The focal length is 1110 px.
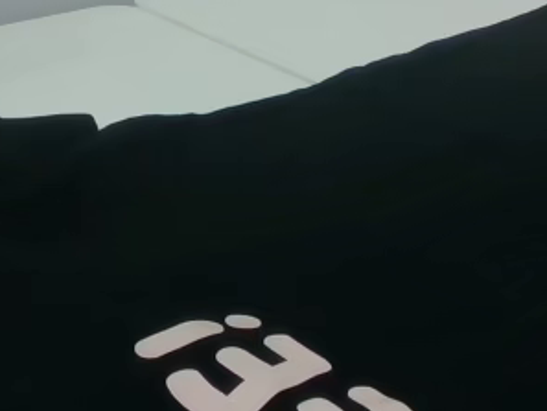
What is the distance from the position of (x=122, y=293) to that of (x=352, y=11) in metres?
0.42

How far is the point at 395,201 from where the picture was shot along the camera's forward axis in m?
0.53

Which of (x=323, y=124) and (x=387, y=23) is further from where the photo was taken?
(x=387, y=23)

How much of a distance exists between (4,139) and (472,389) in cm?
29.7

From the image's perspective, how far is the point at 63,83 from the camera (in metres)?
0.69

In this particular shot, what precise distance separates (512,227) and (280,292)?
0.12 metres

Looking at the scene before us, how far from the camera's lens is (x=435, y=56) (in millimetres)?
718

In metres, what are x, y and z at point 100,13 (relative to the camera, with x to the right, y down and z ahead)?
(-0.131, -0.145, 0.832)

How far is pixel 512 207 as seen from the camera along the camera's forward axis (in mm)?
527

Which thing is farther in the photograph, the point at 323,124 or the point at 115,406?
the point at 323,124

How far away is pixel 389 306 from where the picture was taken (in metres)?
0.45

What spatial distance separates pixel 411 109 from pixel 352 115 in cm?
3.4

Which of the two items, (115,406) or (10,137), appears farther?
(10,137)

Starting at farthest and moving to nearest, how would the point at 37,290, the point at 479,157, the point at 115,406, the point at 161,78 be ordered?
the point at 161,78 > the point at 479,157 > the point at 37,290 > the point at 115,406

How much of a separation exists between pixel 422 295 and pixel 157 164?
0.567 feet

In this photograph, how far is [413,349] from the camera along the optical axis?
0.42 metres

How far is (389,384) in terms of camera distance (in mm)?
399

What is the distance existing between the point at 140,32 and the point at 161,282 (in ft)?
1.19

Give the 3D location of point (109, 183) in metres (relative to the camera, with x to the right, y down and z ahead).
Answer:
(-0.081, -0.011, 0.546)

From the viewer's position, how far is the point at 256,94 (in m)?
0.67

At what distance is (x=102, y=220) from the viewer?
511mm

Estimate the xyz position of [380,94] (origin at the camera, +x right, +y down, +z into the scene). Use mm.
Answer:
(62, -65, 658)

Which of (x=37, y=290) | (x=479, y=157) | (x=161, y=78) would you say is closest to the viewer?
(x=37, y=290)
